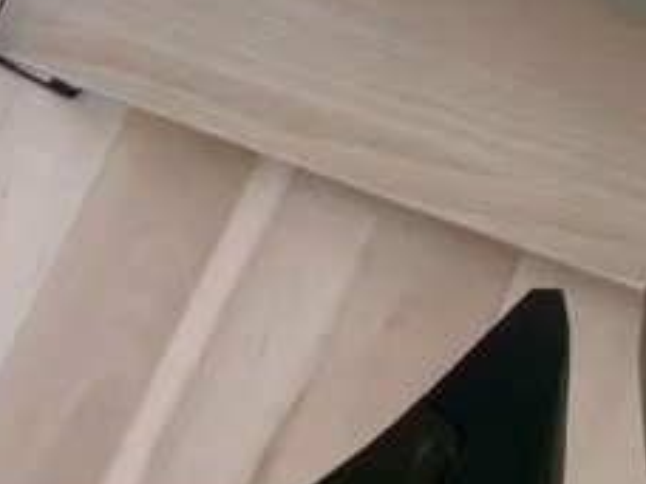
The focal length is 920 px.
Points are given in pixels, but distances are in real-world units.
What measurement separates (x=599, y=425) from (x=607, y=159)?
8.9 centimetres

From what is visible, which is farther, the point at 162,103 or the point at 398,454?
the point at 162,103

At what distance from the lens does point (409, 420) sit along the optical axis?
0.073 m

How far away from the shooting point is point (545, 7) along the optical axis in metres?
0.258

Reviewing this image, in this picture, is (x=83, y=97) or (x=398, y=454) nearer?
(x=398, y=454)

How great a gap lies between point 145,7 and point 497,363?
222mm

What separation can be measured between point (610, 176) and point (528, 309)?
16.7 centimetres

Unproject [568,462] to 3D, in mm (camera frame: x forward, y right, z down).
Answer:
(285, 77, 70)

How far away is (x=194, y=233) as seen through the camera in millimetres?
314

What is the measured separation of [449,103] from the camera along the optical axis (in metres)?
0.260

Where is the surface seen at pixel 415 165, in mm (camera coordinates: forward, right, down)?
(261, 26, -22)

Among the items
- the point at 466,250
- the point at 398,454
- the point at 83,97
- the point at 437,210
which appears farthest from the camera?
the point at 83,97

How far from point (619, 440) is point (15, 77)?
0.761 feet

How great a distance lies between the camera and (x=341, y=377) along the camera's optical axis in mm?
300

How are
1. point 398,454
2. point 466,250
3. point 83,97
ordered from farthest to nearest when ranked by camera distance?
point 83,97 > point 466,250 > point 398,454

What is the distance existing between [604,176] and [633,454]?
9.3 cm

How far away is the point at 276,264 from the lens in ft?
1.010

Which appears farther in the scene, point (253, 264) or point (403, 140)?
point (253, 264)

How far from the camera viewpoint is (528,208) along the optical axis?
0.254 meters

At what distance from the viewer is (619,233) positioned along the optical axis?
24.9 cm

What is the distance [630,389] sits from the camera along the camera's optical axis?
28.4cm

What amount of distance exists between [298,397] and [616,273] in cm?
11.0

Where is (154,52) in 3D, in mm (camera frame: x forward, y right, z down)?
(277, -47, -55)
